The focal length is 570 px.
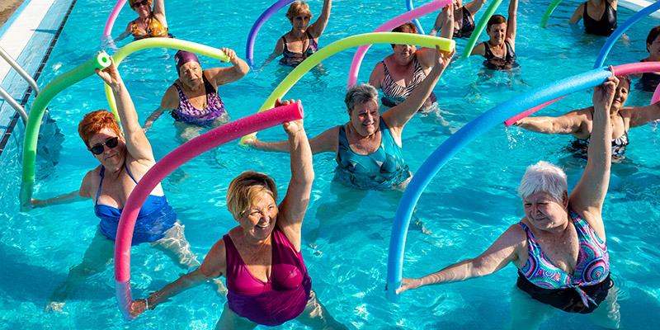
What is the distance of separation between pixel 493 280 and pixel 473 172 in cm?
206

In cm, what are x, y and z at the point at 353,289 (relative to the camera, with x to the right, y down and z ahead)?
(23, 123, 561)

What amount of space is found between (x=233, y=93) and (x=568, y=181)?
5.50 metres

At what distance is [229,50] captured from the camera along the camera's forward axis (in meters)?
6.54

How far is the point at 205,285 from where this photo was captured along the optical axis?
5.70 metres

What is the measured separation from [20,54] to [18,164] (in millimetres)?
3486

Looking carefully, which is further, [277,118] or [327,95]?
[327,95]

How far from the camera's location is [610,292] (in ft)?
15.1

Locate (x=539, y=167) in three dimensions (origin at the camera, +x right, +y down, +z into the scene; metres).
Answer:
(1.49, 0.02, 4.05)

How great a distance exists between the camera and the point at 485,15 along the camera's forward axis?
857cm

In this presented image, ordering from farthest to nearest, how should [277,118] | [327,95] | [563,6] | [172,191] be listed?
[563,6], [327,95], [172,191], [277,118]

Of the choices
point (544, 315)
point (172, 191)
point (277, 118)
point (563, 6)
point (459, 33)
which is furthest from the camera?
point (563, 6)

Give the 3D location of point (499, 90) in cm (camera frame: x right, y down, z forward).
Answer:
(273, -120, 915)

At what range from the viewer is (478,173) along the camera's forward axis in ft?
23.8

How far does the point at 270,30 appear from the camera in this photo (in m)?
12.3

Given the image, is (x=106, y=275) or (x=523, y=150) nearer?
(x=106, y=275)

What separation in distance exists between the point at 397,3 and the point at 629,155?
757 centimetres

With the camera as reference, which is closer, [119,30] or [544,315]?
[544,315]

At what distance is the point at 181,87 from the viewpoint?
7.42m

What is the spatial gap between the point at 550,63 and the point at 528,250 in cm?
684

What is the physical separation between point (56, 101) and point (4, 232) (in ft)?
11.4

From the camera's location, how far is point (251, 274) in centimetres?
407

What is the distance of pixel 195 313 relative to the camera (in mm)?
5461
